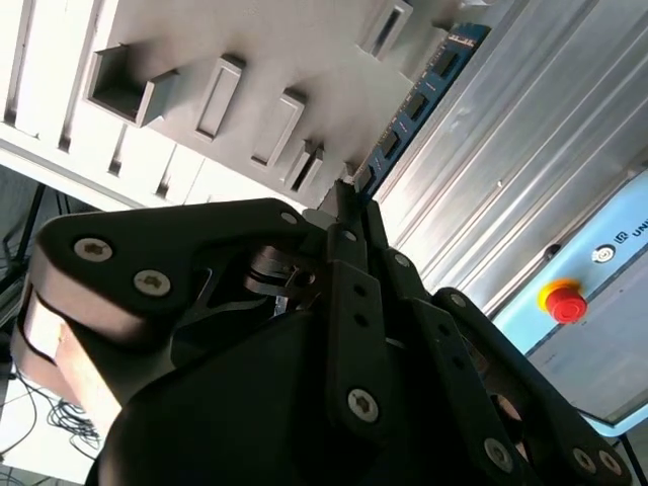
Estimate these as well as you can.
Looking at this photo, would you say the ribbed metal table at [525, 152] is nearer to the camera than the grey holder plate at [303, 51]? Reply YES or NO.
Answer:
NO
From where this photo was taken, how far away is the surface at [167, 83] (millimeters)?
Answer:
266 millimetres
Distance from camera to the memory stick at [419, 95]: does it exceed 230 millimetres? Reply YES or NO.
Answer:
NO
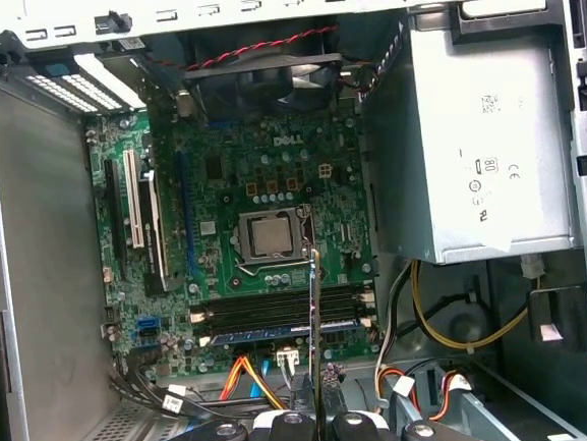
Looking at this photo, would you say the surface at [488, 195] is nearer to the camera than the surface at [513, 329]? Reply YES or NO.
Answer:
YES
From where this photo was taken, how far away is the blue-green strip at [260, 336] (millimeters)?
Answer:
332 millimetres
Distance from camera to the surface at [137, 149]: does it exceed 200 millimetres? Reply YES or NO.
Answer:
YES
